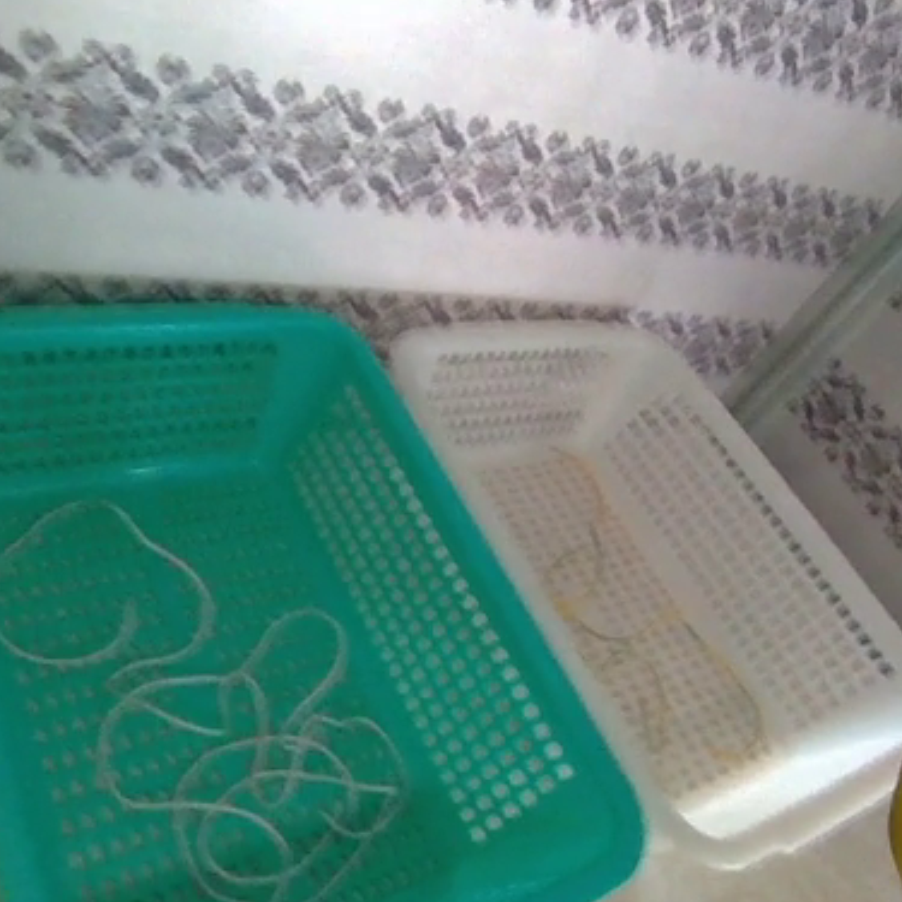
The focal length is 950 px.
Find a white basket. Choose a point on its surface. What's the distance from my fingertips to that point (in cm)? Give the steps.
Where the fingertips would meet: at (420, 781), depth ≈ 9.4 cm
White basket: at (756, 691), depth ≈ 64.2 cm
Ahead = object depth - fingertip depth = 64.2 - 9.4 = 54.8 cm
Right of the fingertips ≈ 23.4 cm
Down from the fingertips ≈ 14.0 cm
Straight-line distance = √(ahead² + right² + down²) = √(54.8² + 23.4² + 14.0²) = 61.2 cm
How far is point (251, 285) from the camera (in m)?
0.560
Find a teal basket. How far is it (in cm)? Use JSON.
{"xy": [248, 434], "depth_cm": 58.9}
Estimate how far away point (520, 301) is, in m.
0.673
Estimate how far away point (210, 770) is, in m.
0.460
